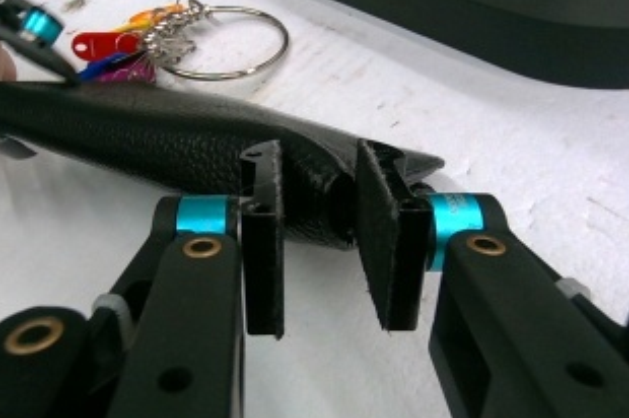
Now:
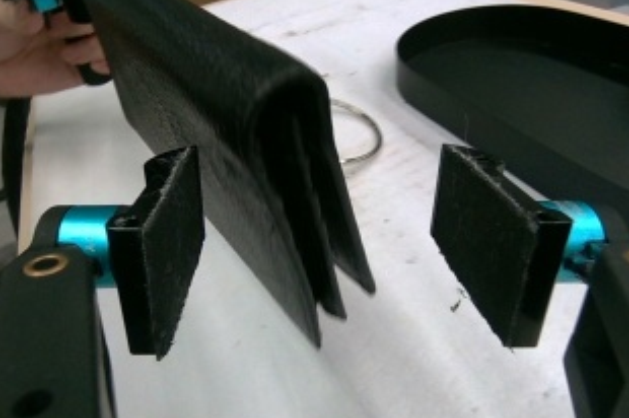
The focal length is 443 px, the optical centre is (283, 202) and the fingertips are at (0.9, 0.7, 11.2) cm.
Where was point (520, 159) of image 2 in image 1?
[433, 18]
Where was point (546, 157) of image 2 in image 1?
[457, 7]
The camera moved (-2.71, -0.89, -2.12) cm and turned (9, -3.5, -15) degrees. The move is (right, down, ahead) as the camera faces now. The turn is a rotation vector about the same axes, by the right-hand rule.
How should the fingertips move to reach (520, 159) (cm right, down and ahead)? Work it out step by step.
Same point in image 1: (433, 18)
Lens distortion: small
Without the rotation = (433, 18) rotated by (-9, 3.5, 15) degrees = (489, 138)
Parallax in x = 489 − 520 = -31 px
Pixels from centre = 489 − 283 = 206 px
Depth = (focal length × move right − pixels from centre × move ahead) ÷ parallax = (443 × (-2.71) − 206 × (-2.12)) ÷ (-31) = (-1200.53 − (-436.72)) ÷ (-31) = -763.81 ÷ (-31) = 24.6 cm
Right of the camera = (x − centre x) × depth ÷ focal length = (520 − 283) × 24.6 ÷ 443 = 13.2 cm
Down from the camera = (y − centre y) × depth ÷ focal length = (159 − 202) × 24.6 ÷ 443 = -2.4 cm
From the fingertips = (right, down, depth) − fingertips = (13.2, -2.4, 24.6) − (0.9, 0.7, 11.2) = (12.3, -3.1, 13.4) cm
Between the fingers? no
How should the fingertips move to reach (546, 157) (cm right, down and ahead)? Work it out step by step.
Same point in image 1: (457, 7)
Lens distortion: small
Without the rotation = (457, 7) rotated by (-9, 3.5, 15) degrees = (515, 133)
Parallax in x = 515 − 546 = -31 px
Pixels from centre = 515 − 283 = 232 px
Depth = (focal length × move right − pixels from centre × move ahead) ÷ parallax = (443 × (-2.71) − 232 × (-2.12)) ÷ (-31) = (-1200.53 − (-491.84)) ÷ (-31) = -708.69 ÷ (-31) = 22.9 cm
Right of the camera ≈ 13.8 cm
Down from the camera ≈ -2.3 cm
From the fingertips = (right, down, depth) − fingertips = (13.8, -2.3, 22.9) − (0.9, 0.7, 11.2) = (12.9, -3.0, 11.7) cm
Between the fingers? no
